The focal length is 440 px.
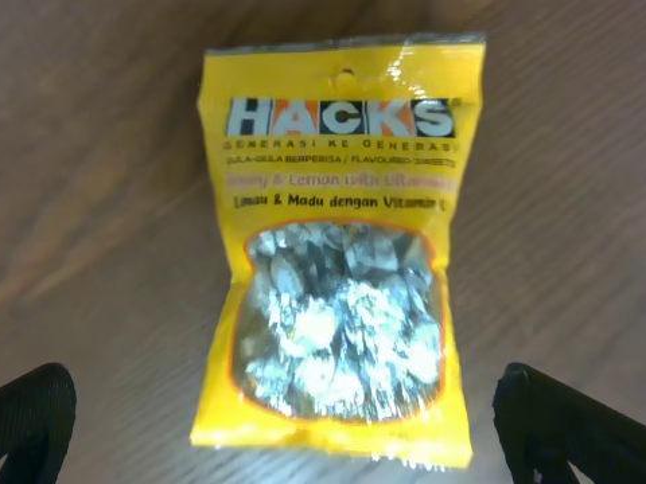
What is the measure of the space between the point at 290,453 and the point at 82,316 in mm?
113

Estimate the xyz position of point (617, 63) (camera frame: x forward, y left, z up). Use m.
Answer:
(0.188, -0.119, 0.073)

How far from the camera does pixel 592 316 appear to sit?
191mm

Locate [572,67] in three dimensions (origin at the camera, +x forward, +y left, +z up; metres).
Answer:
(0.189, -0.102, 0.072)

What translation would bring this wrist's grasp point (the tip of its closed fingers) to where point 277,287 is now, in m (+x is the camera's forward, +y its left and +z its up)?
(0.068, 0.008, 0.018)

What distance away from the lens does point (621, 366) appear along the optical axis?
19.2cm

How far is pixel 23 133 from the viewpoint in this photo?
190mm

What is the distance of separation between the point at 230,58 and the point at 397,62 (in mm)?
67

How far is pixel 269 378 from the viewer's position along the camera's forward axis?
0.164m

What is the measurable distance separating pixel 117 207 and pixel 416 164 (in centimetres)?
13.1

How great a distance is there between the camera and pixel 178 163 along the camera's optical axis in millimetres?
190

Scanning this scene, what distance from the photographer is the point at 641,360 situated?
192mm

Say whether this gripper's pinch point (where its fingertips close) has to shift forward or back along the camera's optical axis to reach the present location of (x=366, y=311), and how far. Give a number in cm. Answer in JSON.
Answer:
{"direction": "forward", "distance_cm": 6.7}

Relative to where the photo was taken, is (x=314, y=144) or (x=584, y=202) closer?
(x=314, y=144)

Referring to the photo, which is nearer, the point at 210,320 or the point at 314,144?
the point at 314,144

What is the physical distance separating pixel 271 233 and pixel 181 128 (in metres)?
0.071

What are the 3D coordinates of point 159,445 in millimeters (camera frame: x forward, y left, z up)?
(193, 75, -93)

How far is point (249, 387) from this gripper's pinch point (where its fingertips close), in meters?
0.074

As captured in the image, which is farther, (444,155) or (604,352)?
(604,352)

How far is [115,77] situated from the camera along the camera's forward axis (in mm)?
189

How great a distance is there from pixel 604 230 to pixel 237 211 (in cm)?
15.1

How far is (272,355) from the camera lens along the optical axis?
16.4cm

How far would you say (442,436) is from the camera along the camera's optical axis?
0.526ft

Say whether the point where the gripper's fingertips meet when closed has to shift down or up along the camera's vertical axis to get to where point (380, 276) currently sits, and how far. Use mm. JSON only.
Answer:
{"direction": "up", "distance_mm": 22}

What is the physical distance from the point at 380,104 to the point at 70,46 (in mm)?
144
